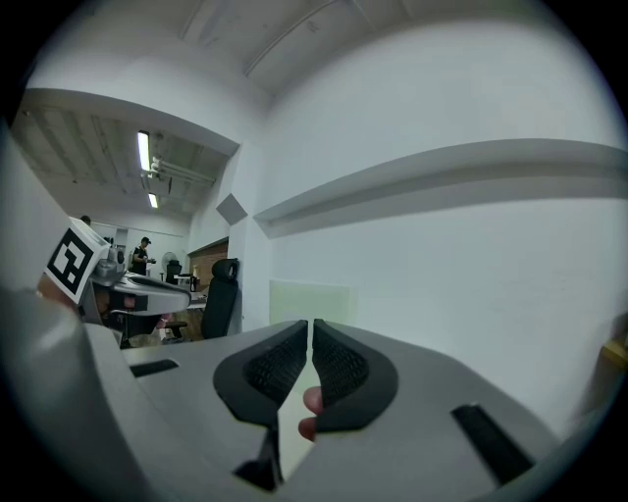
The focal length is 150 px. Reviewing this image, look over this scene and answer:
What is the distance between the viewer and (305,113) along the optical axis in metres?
0.82

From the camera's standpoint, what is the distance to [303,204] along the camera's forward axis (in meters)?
0.85

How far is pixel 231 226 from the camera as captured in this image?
4.197 ft

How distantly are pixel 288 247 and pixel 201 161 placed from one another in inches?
130.94

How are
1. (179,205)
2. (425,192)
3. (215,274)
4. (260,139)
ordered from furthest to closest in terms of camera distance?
(179,205), (260,139), (215,274), (425,192)

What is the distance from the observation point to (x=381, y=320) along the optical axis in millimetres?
552

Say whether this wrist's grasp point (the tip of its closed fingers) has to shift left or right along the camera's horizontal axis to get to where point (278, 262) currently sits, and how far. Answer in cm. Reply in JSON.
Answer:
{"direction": "left", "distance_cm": 25.4}

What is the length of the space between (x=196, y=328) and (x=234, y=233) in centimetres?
207.4

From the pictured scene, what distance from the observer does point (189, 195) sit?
3690mm

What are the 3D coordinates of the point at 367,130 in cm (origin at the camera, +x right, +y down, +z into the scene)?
(21.7, -48.8, 50.3)

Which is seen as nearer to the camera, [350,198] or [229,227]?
[350,198]

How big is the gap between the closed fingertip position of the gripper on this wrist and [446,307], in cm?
58.4

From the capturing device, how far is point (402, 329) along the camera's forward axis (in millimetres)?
490

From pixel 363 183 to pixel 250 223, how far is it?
82.3 cm

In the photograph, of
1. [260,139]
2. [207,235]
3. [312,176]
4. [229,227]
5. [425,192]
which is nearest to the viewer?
[425,192]

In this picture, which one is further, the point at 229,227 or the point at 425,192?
the point at 229,227

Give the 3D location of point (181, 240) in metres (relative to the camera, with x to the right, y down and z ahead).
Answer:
(-5.325, -0.301, 4.717)

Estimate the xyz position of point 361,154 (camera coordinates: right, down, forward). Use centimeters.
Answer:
(18.4, -37.1, 51.5)

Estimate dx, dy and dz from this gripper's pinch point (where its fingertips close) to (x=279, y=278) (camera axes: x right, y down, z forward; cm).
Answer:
(-24.1, 16.0, 89.2)

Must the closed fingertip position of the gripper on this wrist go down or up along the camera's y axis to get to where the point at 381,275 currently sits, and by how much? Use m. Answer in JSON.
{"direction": "down", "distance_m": 0.059}

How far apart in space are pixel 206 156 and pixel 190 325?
330.3 cm

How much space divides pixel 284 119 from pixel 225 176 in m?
0.74

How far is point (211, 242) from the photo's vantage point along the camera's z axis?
1.95m

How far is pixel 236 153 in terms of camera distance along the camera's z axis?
1091 millimetres

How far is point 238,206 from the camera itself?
3.329 ft

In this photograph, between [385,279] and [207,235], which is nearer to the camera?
[385,279]

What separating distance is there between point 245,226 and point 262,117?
1303mm
